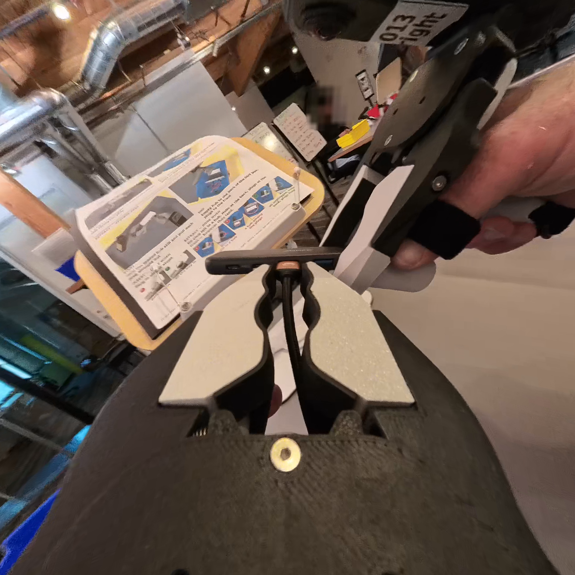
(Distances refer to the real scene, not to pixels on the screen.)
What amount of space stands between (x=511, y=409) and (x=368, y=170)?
0.206 metres

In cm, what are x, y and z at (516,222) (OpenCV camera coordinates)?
(13.9, -3.9, 14.6)

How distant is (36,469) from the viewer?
9.783 feet

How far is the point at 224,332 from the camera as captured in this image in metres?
0.083

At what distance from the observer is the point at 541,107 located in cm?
9.8

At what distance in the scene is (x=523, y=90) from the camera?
0.360ft

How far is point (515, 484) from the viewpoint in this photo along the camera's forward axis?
0.506ft

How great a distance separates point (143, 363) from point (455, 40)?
18.5 centimetres

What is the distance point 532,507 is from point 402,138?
22.5 cm

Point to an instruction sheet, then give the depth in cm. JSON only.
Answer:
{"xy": [193, 217], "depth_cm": 35.4}

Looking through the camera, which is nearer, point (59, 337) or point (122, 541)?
point (122, 541)

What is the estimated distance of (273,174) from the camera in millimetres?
370

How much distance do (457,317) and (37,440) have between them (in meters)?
3.857

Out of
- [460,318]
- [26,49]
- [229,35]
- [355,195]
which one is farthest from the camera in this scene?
[229,35]

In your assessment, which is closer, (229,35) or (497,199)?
(497,199)

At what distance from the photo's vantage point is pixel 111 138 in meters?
3.546

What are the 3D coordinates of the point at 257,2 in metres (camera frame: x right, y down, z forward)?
(-0.516, -4.889, 4.139)

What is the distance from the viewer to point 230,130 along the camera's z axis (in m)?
4.237
